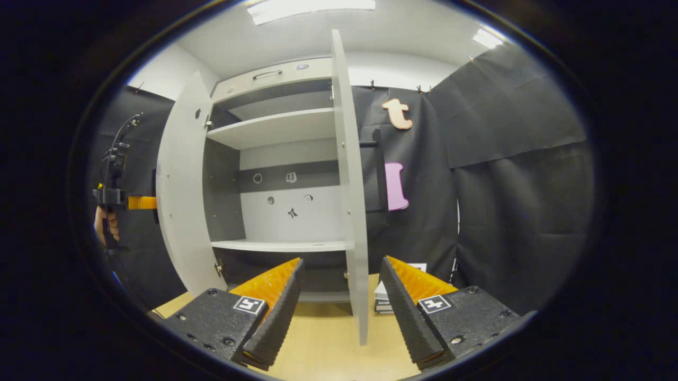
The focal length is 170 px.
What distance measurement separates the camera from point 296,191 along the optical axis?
740mm

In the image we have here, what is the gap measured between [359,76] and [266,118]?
1.049m

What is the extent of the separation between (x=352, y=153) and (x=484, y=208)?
92.9cm

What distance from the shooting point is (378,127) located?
985 millimetres

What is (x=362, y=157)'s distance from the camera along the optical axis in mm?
983

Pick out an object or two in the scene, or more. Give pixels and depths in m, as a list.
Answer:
- shoe cabinet (275,127): 0.503 m

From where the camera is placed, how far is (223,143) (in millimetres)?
555

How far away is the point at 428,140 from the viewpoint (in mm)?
972

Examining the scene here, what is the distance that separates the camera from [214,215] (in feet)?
1.665

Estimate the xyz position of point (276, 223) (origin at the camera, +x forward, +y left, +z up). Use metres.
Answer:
(0.738, 0.295, -0.149)

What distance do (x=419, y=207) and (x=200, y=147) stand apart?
3.754 feet

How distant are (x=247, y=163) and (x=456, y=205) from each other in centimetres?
126.9

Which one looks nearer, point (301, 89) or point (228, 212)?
point (301, 89)

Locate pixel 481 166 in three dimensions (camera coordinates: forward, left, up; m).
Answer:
(0.669, -0.761, 0.174)

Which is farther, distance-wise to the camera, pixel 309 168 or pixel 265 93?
pixel 309 168

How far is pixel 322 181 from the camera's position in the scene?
73.8 centimetres

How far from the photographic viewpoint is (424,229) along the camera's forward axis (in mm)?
964
